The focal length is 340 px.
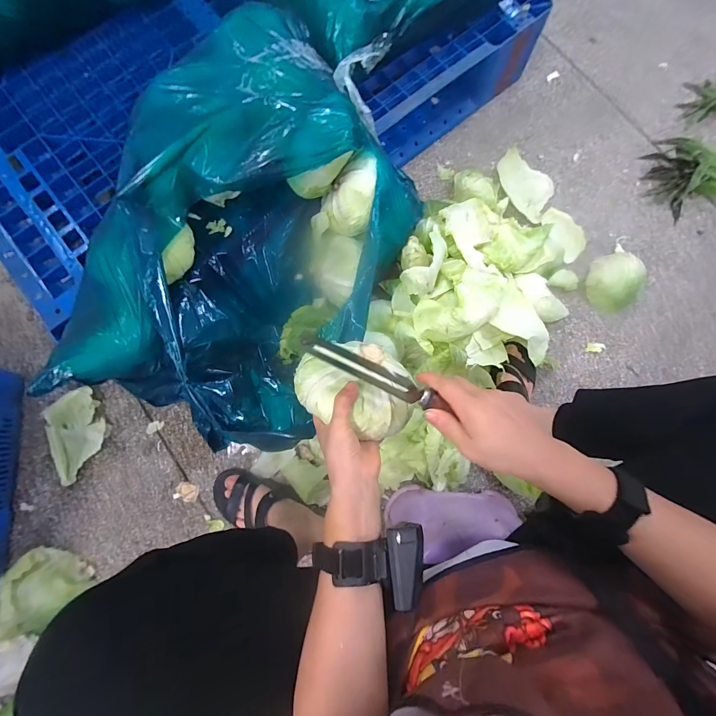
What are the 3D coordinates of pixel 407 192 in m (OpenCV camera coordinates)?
(0.092, -0.304, 0.611)

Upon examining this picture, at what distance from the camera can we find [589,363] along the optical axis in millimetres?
708

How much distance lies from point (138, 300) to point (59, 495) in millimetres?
509

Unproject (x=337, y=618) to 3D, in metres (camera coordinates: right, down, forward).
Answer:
(-0.018, 0.229, 0.298)

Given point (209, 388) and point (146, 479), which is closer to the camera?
point (209, 388)

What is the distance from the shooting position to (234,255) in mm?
624

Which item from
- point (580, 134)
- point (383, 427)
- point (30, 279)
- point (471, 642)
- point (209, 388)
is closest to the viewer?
point (471, 642)

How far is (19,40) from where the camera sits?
670 millimetres

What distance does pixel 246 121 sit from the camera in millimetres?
490

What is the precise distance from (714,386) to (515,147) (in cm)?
64.2

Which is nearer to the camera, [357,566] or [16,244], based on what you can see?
[357,566]

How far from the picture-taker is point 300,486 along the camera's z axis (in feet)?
2.119

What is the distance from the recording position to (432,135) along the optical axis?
79.0 cm

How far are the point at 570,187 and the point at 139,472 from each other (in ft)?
3.776

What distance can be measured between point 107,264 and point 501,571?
642 millimetres

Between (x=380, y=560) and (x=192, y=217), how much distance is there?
0.598 meters

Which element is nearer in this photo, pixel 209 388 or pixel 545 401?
pixel 209 388

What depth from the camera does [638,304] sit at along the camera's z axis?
72.6 centimetres

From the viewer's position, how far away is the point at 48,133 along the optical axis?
2.202 ft

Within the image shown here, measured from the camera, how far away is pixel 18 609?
620mm

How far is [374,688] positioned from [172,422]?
1.959 ft

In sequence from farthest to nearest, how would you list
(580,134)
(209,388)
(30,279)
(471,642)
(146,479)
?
1. (580,134)
2. (146,479)
3. (30,279)
4. (209,388)
5. (471,642)

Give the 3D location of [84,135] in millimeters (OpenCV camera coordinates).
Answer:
(-535, -438, 669)
